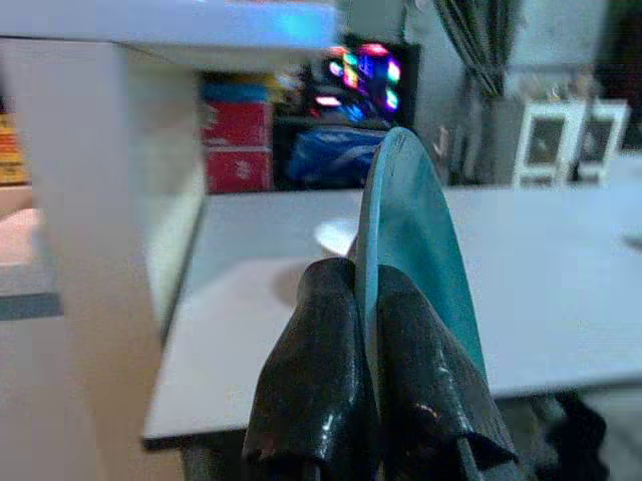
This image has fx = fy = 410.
the point at x=194, y=321/the point at x=33, y=110 farther from lens	point at x=194, y=321
the point at x=124, y=36 observed depth (inches)	12.9
depth to the point at x=87, y=279 (inches)	15.1
the point at x=167, y=30 distance to camera (inches)	13.1
depth to the point at x=23, y=50 (inches)	12.0
distance from camera to the point at x=428, y=327 (inches)	2.7
